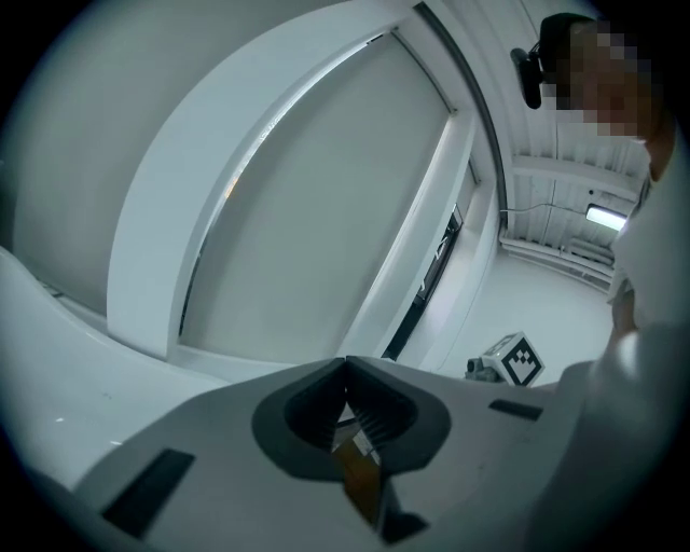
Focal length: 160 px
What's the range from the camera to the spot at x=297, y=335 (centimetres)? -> about 73.6 cm
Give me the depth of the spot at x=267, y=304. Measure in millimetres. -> about 618 mm
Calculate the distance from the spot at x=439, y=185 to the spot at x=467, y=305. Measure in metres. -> about 1.500 m
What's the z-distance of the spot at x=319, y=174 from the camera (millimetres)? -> about 565 mm
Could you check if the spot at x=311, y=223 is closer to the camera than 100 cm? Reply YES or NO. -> YES
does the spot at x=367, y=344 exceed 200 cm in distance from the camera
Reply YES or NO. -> NO
